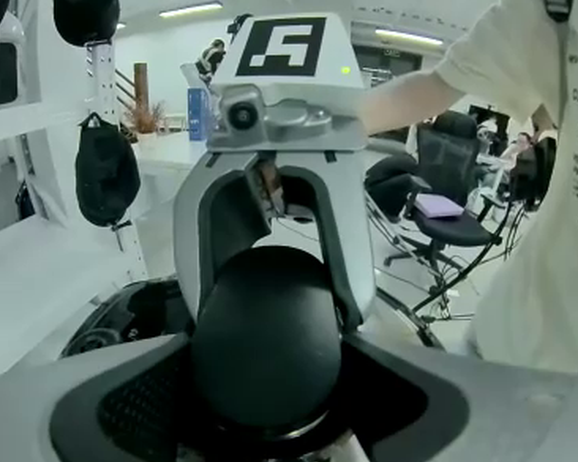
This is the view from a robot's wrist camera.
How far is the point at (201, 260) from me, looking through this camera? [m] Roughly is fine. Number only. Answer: 0.12
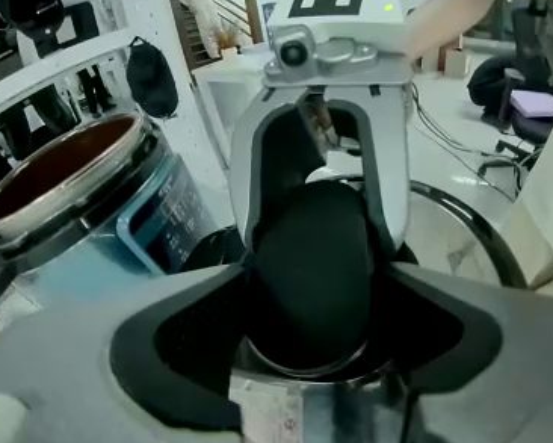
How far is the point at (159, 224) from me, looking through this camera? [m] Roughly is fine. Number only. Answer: 0.21
